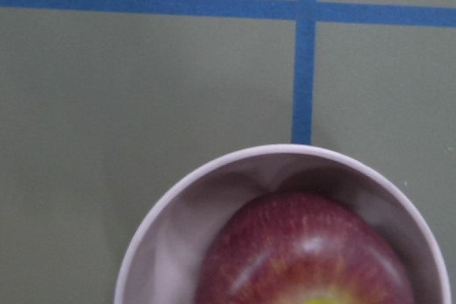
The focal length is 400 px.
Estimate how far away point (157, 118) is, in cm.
19.9
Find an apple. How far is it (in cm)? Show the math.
Position in the image: (295, 252)
Edges: (206, 252), (393, 252)
Size in the image = 393 − 206 = 187 px
Actual size ≈ 7.5 cm
Depth = focal length × actual size ÷ size in the image = 400 × 7.5 ÷ 187 = 16.0 cm
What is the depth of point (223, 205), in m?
0.176
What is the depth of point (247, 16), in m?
0.201
